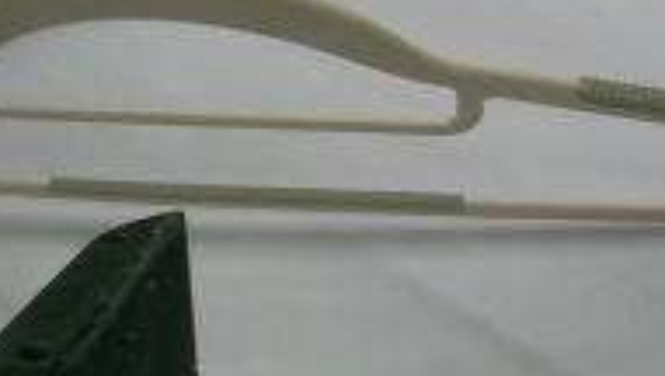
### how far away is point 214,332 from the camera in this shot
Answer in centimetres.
Estimated at 24.9 cm.

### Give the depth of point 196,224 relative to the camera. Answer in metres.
It's 0.288 m away.

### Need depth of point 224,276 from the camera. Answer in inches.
Roughly 10.5 in.

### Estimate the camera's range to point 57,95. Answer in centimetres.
Maybe 35.8 cm.

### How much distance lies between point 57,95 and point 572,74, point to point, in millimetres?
About 232 mm.

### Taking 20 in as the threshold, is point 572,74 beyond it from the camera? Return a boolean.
false

